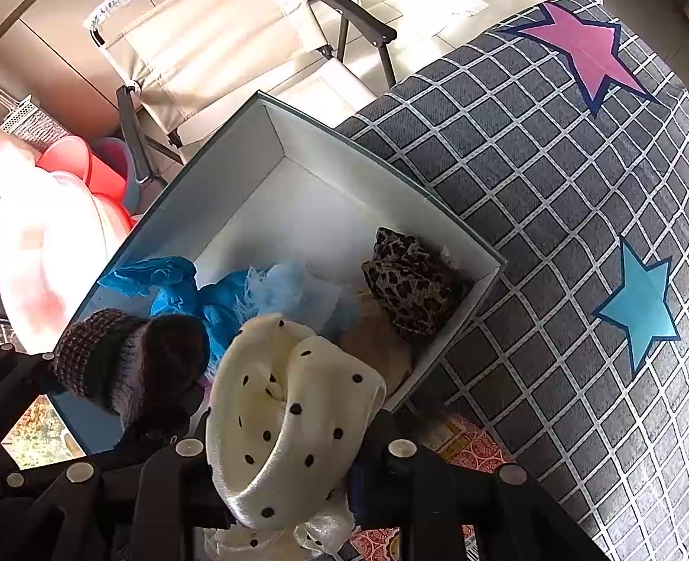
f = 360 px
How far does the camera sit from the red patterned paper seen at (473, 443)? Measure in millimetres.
136 mm
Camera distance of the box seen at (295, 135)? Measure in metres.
0.262 m
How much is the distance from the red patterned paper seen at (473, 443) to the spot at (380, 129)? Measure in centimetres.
27.6 cm
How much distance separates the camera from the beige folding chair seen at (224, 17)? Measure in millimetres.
547 mm
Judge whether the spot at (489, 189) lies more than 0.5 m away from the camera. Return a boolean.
false
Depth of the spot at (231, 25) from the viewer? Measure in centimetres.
56.5 cm
